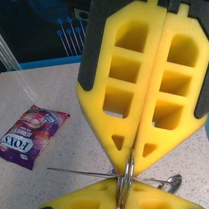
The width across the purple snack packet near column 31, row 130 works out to 15 cm.
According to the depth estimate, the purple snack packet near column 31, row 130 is 46 cm from the camera.
